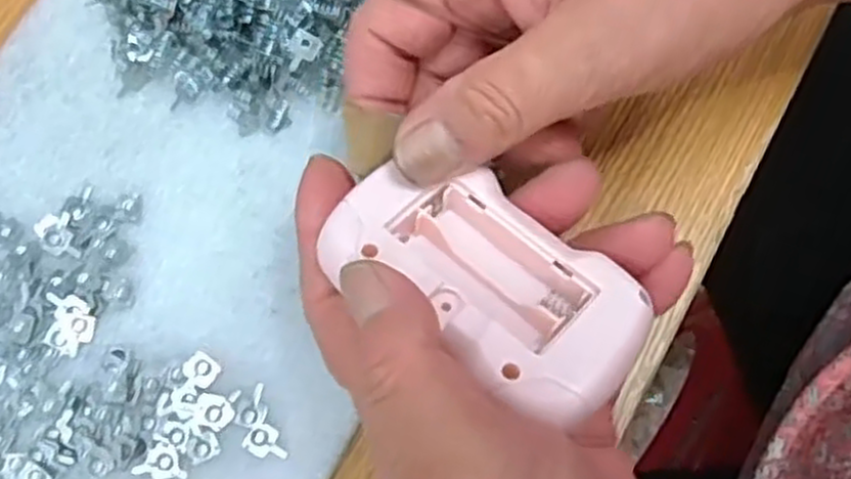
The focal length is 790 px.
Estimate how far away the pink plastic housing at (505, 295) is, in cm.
21.2
